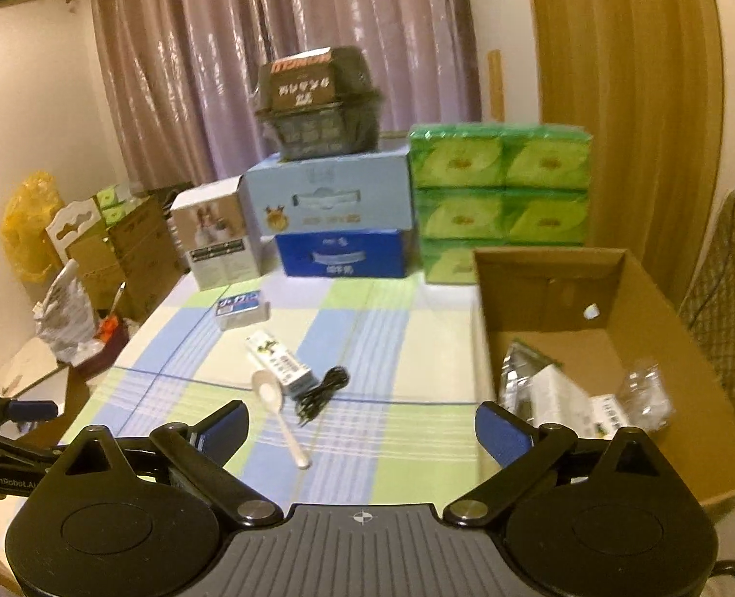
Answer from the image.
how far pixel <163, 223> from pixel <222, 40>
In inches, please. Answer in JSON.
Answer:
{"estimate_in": 34.9}
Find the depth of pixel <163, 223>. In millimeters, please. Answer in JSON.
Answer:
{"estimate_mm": 1388}
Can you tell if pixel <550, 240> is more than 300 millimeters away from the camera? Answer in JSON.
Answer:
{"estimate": true}
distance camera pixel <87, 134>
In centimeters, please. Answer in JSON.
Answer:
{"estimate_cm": 141.1}
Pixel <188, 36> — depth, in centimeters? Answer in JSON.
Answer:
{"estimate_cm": 122.9}
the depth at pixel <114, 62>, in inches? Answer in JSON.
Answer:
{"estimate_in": 50.8}
